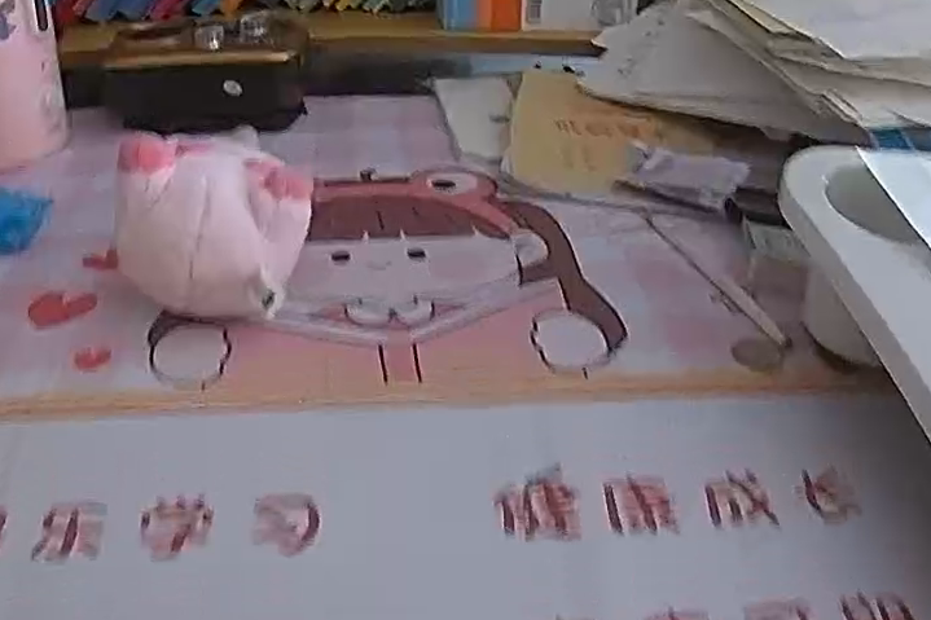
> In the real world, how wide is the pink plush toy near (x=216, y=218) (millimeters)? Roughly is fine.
Roughly 81 millimeters.
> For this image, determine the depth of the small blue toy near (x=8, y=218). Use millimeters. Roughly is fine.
Roughly 478 millimeters.
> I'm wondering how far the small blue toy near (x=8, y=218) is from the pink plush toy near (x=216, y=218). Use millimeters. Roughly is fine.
Roughly 160 millimeters.
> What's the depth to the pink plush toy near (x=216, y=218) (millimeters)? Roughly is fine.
Roughly 382 millimeters.
